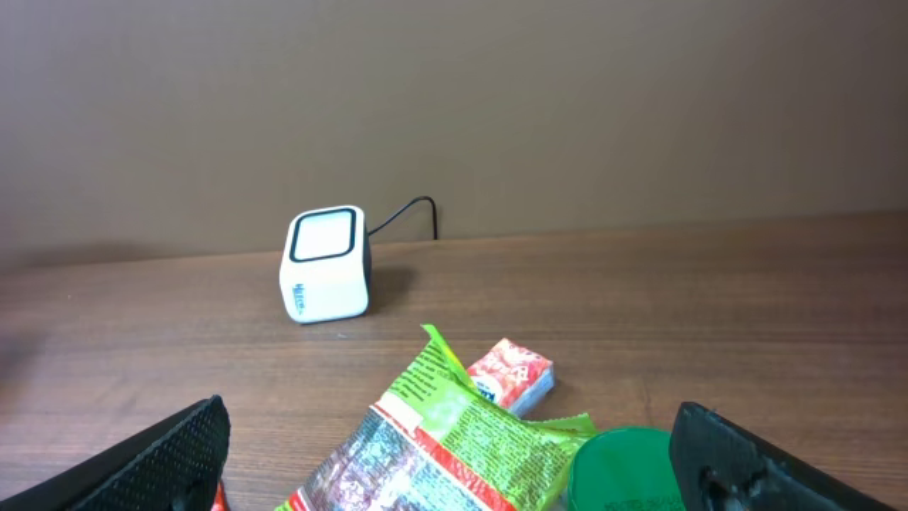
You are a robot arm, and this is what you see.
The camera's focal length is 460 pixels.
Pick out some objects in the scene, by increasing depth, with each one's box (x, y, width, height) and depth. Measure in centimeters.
1. green plastic snack bag: [278, 325, 319, 186]; 26.2 cm
2. red and white box: [467, 338, 88, 79]; 33.5 cm
3. white cube device: [279, 206, 93, 118]; 47.5 cm

